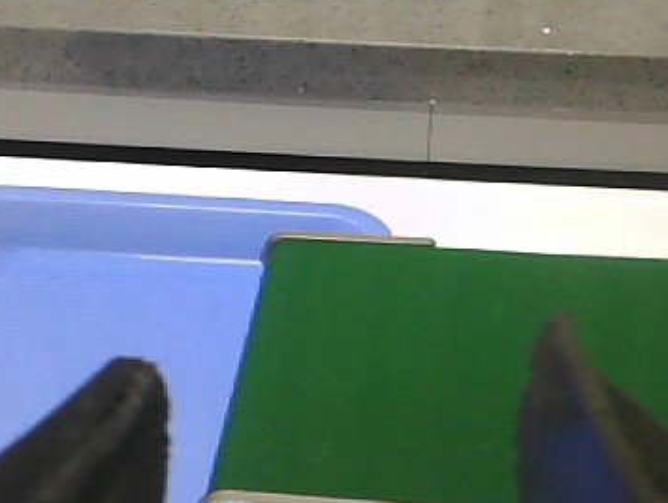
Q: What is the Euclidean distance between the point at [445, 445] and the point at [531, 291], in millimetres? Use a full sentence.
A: The 3D distance between the point at [445, 445] and the point at [531, 291] comes to 102 millimetres.
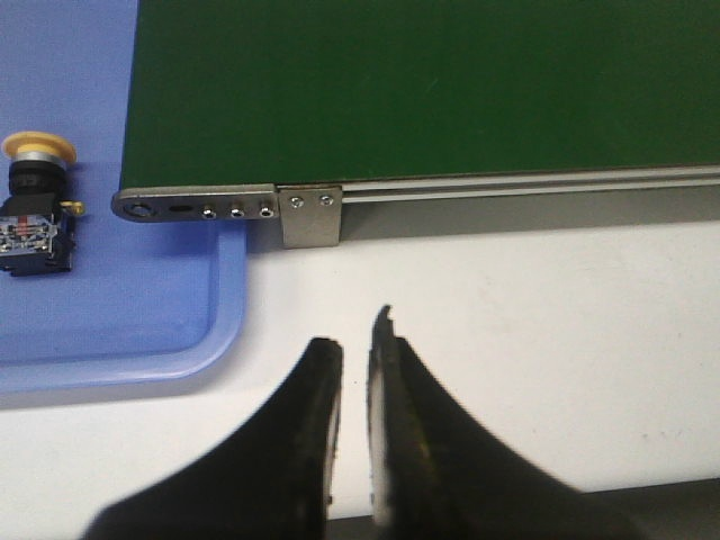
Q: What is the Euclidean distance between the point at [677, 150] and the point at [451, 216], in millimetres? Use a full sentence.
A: The 3D distance between the point at [677, 150] and the point at [451, 216] comes to 131 millimetres.
